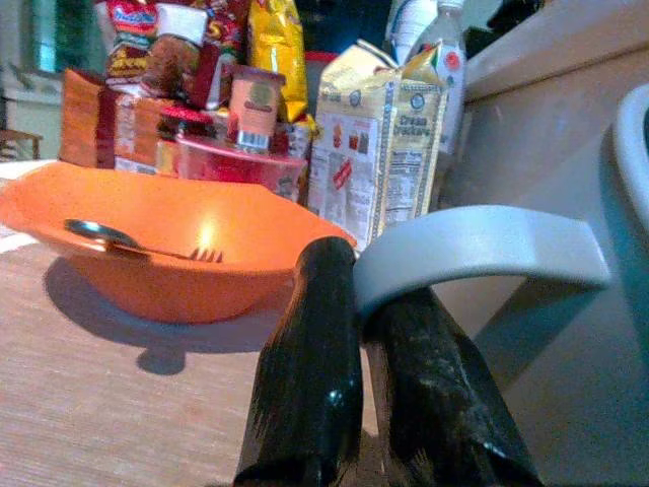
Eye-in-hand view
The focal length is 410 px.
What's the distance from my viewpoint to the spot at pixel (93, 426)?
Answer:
14.5 centimeters
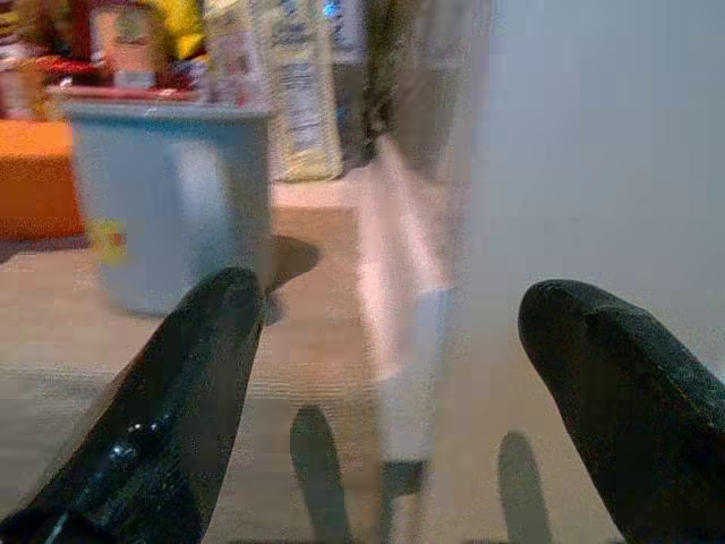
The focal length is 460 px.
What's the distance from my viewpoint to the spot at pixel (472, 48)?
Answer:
13.0 centimeters
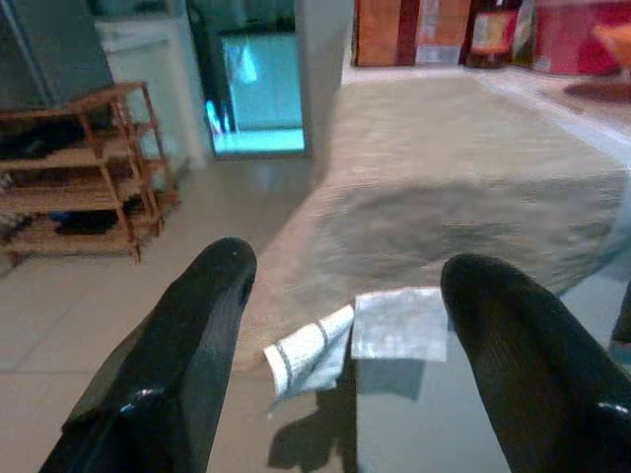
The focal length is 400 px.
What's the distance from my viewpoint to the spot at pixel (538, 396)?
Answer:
6.5 centimeters
